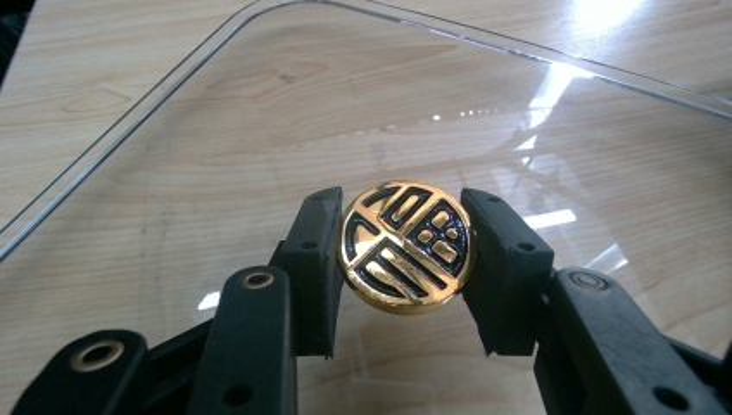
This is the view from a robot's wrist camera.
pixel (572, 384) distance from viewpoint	63 millimetres.
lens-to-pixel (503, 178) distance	160 millimetres.
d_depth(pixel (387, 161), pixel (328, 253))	84 millimetres.
